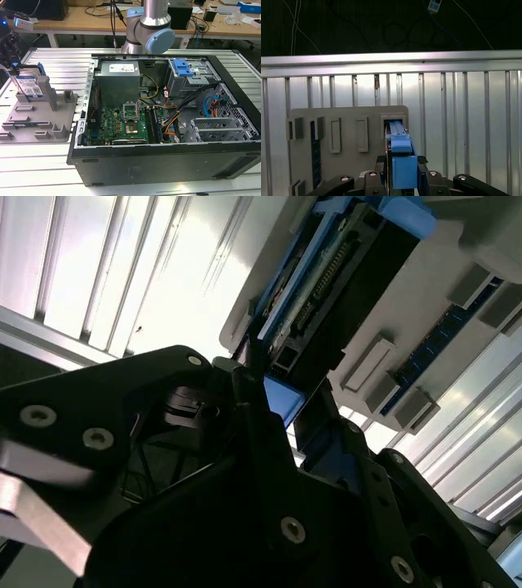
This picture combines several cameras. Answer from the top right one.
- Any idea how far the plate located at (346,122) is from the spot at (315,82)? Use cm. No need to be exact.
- 9 cm
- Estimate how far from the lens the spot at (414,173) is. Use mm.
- 127 mm
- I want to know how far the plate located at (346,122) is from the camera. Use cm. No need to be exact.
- 28 cm
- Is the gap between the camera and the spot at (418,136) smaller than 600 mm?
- Yes
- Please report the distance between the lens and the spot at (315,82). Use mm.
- 288 mm
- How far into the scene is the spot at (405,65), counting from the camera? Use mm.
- 291 mm
